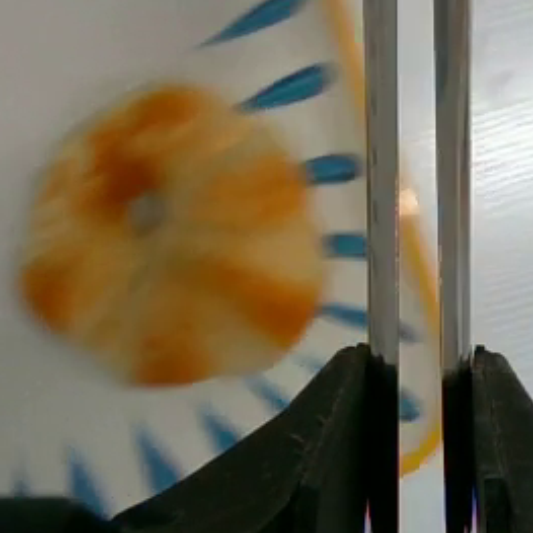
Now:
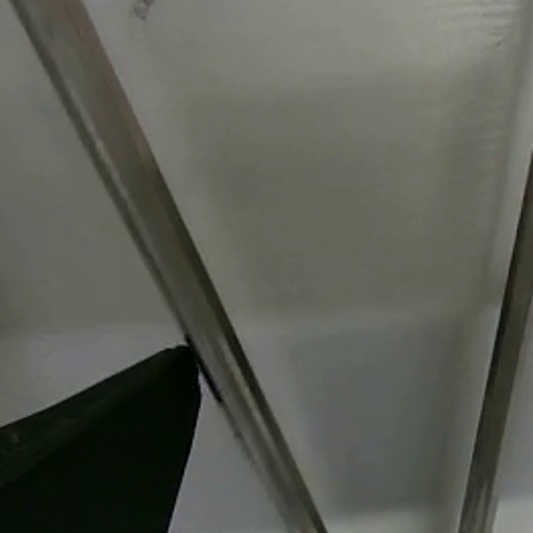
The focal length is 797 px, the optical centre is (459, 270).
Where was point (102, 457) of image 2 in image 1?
on the gripper
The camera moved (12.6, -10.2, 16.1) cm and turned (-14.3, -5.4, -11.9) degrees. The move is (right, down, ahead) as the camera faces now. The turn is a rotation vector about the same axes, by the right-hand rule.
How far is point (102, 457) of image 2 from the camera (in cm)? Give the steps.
Same point in image 1: it moves with the camera, so can't triangulate
Estimated depth ≈ 11.0 cm
